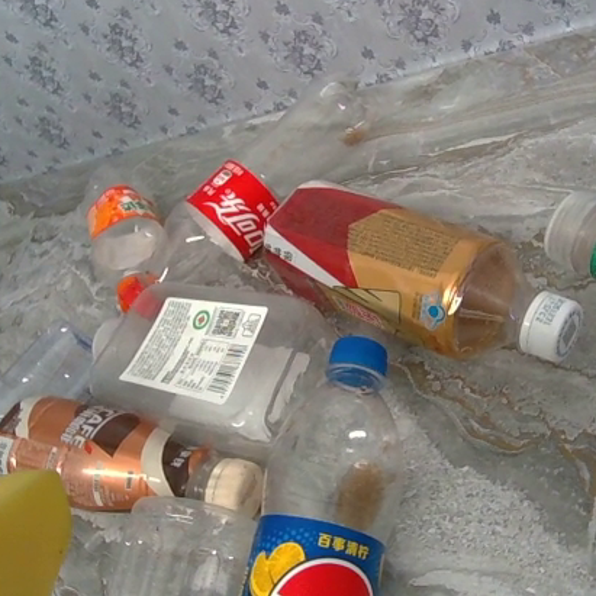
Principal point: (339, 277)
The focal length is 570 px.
> What move, in centimetres along the camera axes (x right, y down, z forward), would bring the gripper's fingertips exactly to the blue-capped bottle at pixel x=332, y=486?
(-0.4, 6.3, 17.2)
> If the gripper had to move its fingertip point to the white label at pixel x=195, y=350, what x, y, z displacement in centimetres along the camera axes (x right, y down, z forward) would that be?
(-8.5, 0.6, 23.3)
